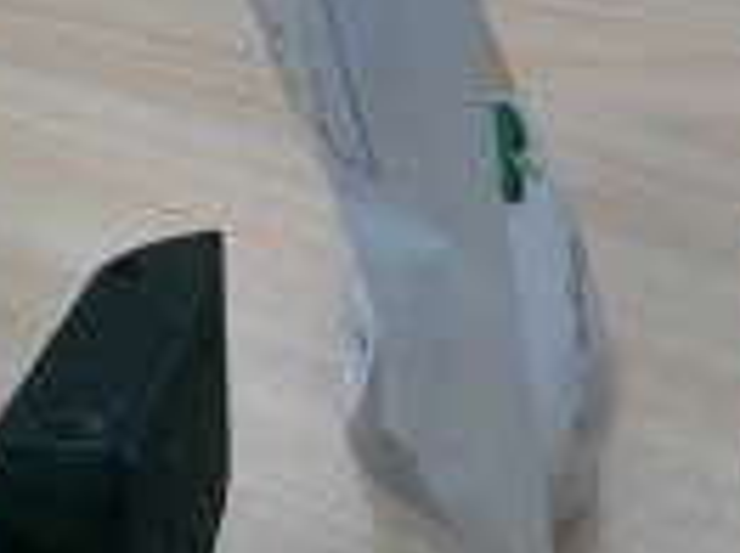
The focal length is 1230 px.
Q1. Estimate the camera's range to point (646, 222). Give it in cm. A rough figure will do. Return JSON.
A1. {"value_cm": 22}

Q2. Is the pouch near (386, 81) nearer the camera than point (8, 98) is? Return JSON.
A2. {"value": true}

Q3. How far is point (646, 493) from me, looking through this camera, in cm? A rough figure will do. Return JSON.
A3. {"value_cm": 18}

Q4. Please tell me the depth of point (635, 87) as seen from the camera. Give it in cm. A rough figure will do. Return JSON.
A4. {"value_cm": 25}

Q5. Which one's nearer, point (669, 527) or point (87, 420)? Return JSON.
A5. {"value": "point (87, 420)"}

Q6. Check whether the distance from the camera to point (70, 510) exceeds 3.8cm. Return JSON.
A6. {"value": true}

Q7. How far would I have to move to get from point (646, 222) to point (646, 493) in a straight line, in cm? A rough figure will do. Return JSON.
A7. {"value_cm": 6}

